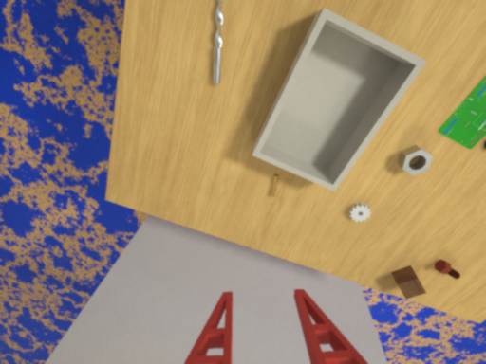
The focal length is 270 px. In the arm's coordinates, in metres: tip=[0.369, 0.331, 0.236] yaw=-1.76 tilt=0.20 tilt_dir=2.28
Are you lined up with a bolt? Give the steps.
Bolt: pixel (446, 268)
Spot straight below the gripper: (270, 128)
Error right in the picture ≈ 0.280 m
Error up in the picture ≈ -0.215 m
Picture right, in the arm's axes = (cos(yaw), sin(yaw)) = (cos(-1.76), sin(-1.76)) = (-0.188, -0.982)
Picture up, in the arm's axes = (-sin(yaw), cos(yaw)) = (0.982, -0.188)
Move = error right × picture right + error up × picture up = 0.280 × (-0.188, -0.982) + (-0.215) × (0.982, -0.188) = (-0.264, -0.235) m
Goal = tip + move = (0.369, 0.331) + (-0.264, -0.235) = (0.105, 0.096) m
Length of the move = √((-0.264)² + (-0.235)²) = 0.353 m
Lined up (within 0.02 m)? 0.353 ≥ 0.02, so no
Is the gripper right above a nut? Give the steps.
Nut: pixel (419, 164)
Spot straight below the gripper: (270, 128)
Error right in the picture ≈ 0.198 m
Error up in the picture ≈ -0.045 m
Picture right, in the arm's axes = (cos(yaw), sin(yaw)) = (cos(-1.76), sin(-1.76)) = (-0.188, -0.982)
Picture up, in the arm's axes = (-sin(yaw), cos(yaw)) = (0.982, -0.188)
Move = error right × picture right + error up × picture up = 0.198 × (-0.188, -0.982) + (-0.045) × (0.982, -0.188) = (-0.081, -0.186) m
Goal = tip + move = (0.369, 0.331) + (-0.081, -0.186) = (0.288, 0.145) m
Length of the move = √((-0.081)² + (-0.186)²) = 0.203 m
Lined up (within 0.02 m)? 0.203 ≥ 0.02, so no
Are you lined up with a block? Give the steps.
Block: pixel (408, 282)
Spot straight below the gripper: (270, 128)
Error right in the picture ≈ 0.228 m
Error up in the picture ≈ -0.243 m
Picture right, in the arm's axes = (cos(yaw), sin(yaw)) = (cos(-1.76), sin(-1.76)) = (-0.188, -0.982)
Picture up, in the arm's axes = (-sin(yaw), cos(yaw)) = (0.982, -0.188)
Move = error right × picture right + error up × picture up = 0.228 × (-0.188, -0.982) + (-0.243) × (0.982, -0.188) = (-0.281, -0.178) m
Goal = tip + move = (0.369, 0.331) + (-0.281, -0.178) = (0.088, 0.153) m
Length of the move = √((-0.281)² + (-0.178)²) = 0.333 m
Lined up (within 0.02 m)? 0.333 ≥ 0.02, so no
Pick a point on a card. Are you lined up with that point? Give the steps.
Card: pixel (468, 119)
Spot straight below the gripper: (270, 128)
Error right in the picture ≈ 0.243 m
Error up in the picture ≈ 0.015 m
Picture right, in the arm's axes = (cos(yaw), sin(yaw)) = (cos(-1.76), sin(-1.76)) = (-0.188, -0.982)
Picture up, in the arm's axes = (-sin(yaw), cos(yaw)) = (0.982, -0.188)
Move = error right × picture right + error up × picture up = 0.243 × (-0.188, -0.982) + 0.015 × (0.982, -0.188) = (-0.031, -0.241) m
Goal = tip + move = (0.369, 0.331) + (-0.031, -0.241) = (0.338, 0.090) m
Length of the move = √((-0.031)² + (-0.241)²) = 0.243 m
Lined up (within 0.02 m)? 0.243 ≥ 0.02, so no
